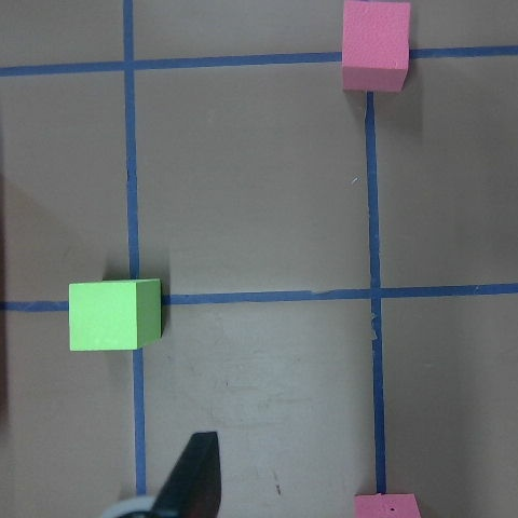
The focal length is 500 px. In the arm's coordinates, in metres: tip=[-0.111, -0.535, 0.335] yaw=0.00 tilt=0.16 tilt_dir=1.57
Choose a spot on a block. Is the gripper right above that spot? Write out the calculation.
Block: pixel (376, 26)
Spot straight below the gripper: (346, 335)
Error right in the picture ≈ 0.032 m
Error up in the picture ≈ 0.279 m
Picture right, in the arm's axes = (cos(yaw), sin(yaw)) = (cos(0.00), sin(0.00)) = (1.000, 0.000)
Picture up, in the arm's axes = (-sin(yaw), cos(yaw)) = (0.000, 1.000)
Move = error right × picture right + error up × picture up = 0.032 × (1.000, 0.000) + 0.279 × (0.000, 1.000) = (0.032, 0.279) m
New position = tip + move = (-0.111, -0.535) + (0.032, 0.279) = (-0.079, -0.256) m
Length of the move = √(0.032² + 0.279²) = 0.281 m
Lined up (within 0.02 m)? 0.281 ≥ 0.02, so no
